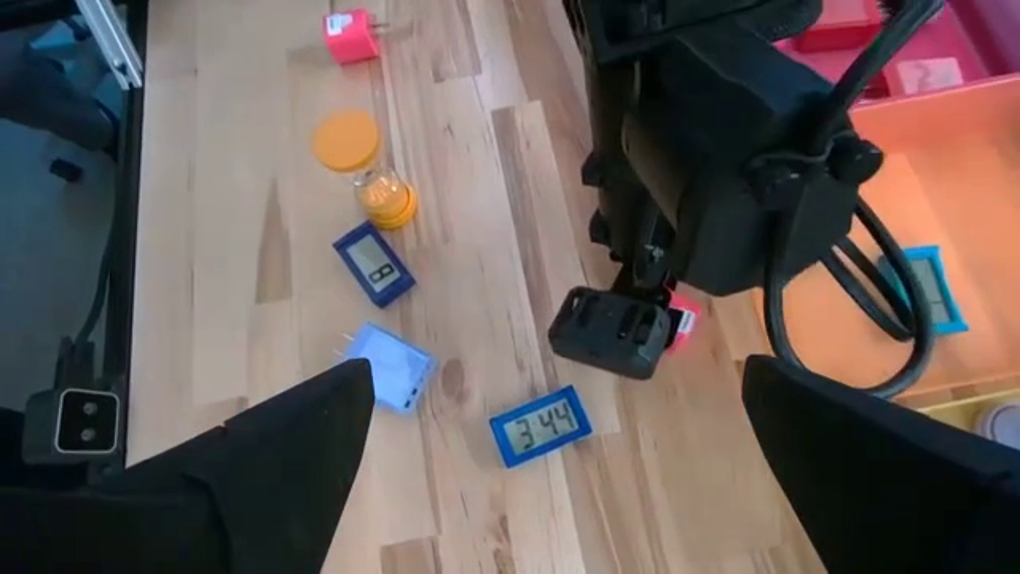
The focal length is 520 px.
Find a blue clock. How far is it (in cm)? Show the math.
Pixel: (544, 424)
Endpoints: (498, 444), (582, 409)
Apparent size = sqrt((582 - 498)^2 + (444 - 409)^2) = 91 px
Actual size: about 6.1 cm
Distance from the camera = focal length * actual size / apparent size = 520 * 6.1 / 91 = 34.9 cm
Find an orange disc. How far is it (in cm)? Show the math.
Pixel: (345, 137)
Endpoints: (313, 141), (380, 141)
Apparent size = 380 - 313 = 67 px
Actual size: about 4.4 cm
Distance from the camera = focal length * actual size / apparent size = 520 * 4.4 / 67 = 34.1 cm
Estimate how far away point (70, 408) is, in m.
0.34
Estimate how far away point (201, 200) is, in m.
0.44
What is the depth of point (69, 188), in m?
0.46
